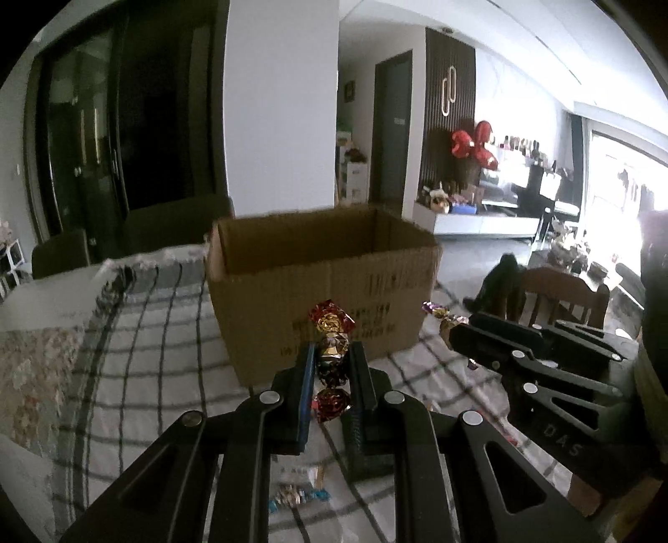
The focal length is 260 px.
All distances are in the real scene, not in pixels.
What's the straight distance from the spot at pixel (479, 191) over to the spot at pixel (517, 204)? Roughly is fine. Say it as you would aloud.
Four feet.
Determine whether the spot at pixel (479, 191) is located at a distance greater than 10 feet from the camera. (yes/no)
No.
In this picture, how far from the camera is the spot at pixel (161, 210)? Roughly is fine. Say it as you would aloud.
Two feet.
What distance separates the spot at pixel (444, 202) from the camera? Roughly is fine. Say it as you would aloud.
Seven feet.
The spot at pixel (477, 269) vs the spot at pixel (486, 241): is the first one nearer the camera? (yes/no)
Yes.
